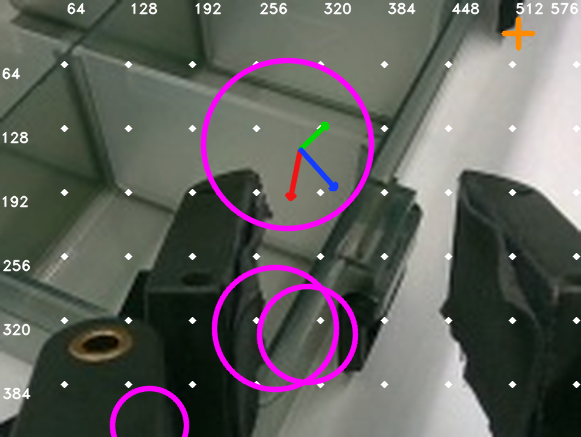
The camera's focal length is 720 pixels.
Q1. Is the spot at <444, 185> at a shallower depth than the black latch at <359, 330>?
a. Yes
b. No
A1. b

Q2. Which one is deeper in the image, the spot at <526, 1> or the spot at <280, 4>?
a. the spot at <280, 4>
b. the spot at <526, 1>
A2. b

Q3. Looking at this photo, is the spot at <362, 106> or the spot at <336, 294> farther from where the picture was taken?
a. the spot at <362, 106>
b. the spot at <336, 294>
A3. a

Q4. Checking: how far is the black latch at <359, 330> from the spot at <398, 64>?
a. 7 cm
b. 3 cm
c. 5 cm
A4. a

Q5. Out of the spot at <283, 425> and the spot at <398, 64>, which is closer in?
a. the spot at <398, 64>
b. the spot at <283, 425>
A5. b

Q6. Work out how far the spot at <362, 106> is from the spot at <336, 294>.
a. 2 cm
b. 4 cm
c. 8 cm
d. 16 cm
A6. c

